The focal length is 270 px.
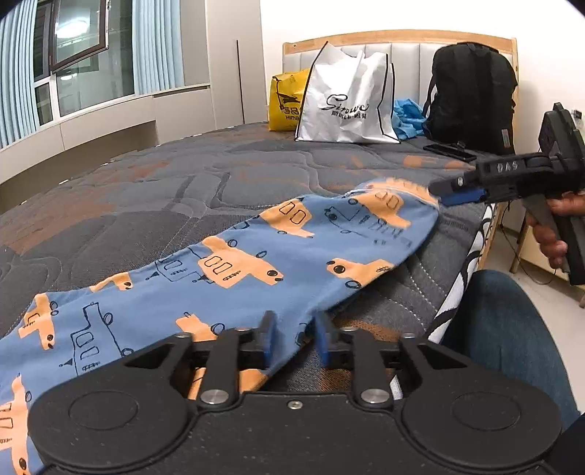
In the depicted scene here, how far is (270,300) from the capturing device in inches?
6.96

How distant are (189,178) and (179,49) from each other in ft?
7.076

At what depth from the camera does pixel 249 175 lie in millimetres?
531

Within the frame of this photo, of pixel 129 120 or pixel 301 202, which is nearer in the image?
pixel 301 202

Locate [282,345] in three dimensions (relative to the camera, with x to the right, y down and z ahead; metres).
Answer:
(-0.008, 0.053, 0.151)

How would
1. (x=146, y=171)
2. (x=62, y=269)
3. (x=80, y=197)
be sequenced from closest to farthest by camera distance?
1. (x=62, y=269)
2. (x=80, y=197)
3. (x=146, y=171)

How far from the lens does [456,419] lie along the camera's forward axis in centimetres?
4.8

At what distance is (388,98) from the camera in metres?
0.785

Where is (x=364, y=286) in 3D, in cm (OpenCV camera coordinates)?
(4.9, 2.4, 19.3)

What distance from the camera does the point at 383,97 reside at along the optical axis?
76.3cm

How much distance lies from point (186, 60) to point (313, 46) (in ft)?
3.805

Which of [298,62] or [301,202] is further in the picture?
[298,62]

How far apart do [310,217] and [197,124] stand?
1931 mm

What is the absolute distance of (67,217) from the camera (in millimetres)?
450

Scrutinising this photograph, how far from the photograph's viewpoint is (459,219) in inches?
12.49

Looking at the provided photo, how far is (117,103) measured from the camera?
50.81 inches

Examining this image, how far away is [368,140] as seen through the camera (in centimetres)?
77.3

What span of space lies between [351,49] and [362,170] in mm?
1243

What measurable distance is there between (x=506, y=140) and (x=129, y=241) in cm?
102.8

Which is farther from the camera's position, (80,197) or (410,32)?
(410,32)

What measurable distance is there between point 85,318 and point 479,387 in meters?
0.244

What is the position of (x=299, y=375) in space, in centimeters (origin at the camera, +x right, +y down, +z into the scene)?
(0.2, 7.1, 14.8)

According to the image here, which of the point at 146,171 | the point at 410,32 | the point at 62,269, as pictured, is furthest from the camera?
the point at 410,32
